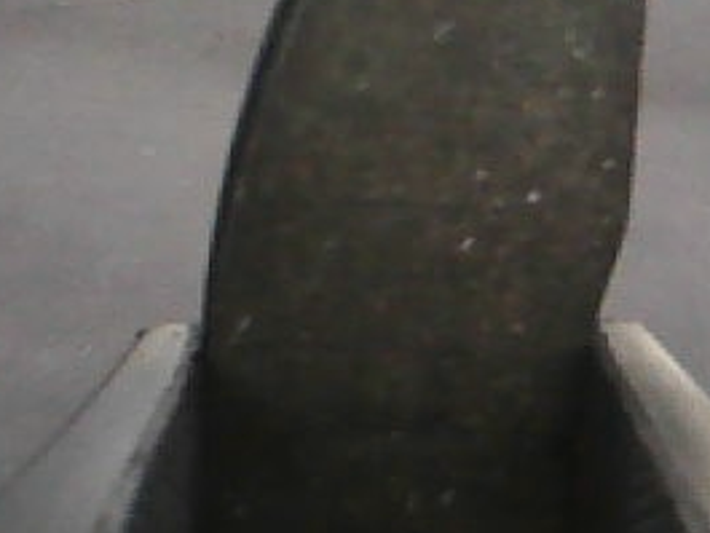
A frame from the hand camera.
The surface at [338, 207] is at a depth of 11 centimetres.
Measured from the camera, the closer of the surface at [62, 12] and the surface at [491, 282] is the surface at [491, 282].
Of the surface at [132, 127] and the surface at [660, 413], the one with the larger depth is the surface at [132, 127].
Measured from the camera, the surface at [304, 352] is 12 centimetres away.
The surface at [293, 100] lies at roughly 11 centimetres from the camera.
